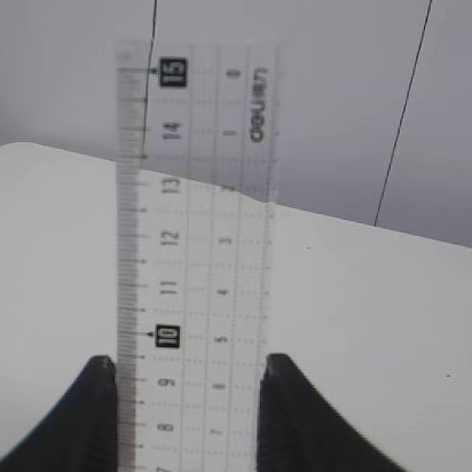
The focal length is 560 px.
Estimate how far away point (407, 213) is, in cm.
85.1
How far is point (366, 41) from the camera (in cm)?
78.9
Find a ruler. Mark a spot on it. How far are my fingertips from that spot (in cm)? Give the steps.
Where the fingertips would meet: at (185, 371), depth ≈ 12.1 cm
Ruler: at (196, 286), depth ≈ 10.7 cm
Ahead = object depth - fingertip depth = 10.7 - 12.1 = -1.4 cm
Right of the fingertips ≈ 0.2 cm
Down from the fingertips ≈ -1.9 cm
Total distance = sqrt(ahead^2 + right^2 + down^2) = sqrt((-1.4)^2 + 0.2^2 + (-1.9)^2) = 2.4 cm
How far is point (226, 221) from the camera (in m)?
0.103
